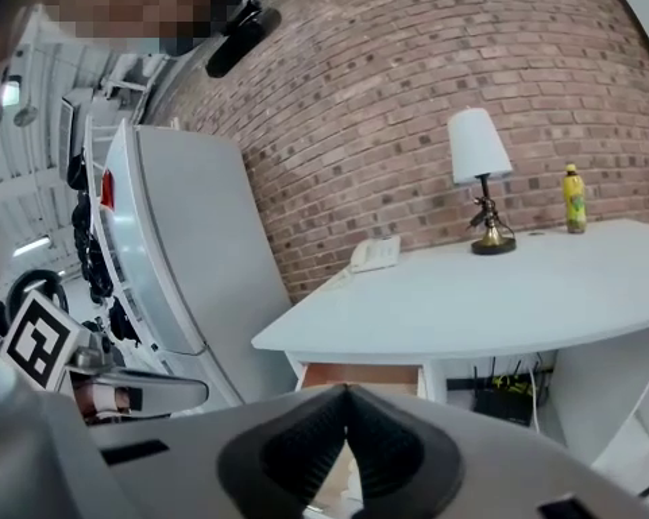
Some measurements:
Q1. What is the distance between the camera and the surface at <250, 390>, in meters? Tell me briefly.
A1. From where the picture was taken, the surface at <250, 390> is about 0.719 m away.

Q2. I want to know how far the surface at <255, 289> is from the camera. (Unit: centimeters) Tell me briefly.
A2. The distance from the camera to the surface at <255, 289> is 89.1 cm.

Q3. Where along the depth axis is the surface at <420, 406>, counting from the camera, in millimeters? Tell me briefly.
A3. The surface at <420, 406> is at a depth of 69 mm.

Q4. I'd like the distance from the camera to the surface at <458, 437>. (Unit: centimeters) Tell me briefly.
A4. The surface at <458, 437> sits 4.2 cm from the camera.

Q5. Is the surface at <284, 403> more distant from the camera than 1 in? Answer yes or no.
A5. yes

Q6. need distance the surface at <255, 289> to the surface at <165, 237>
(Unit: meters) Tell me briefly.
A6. distance from the surface at <255, 289> to the surface at <165, 237> is roughly 0.419 m

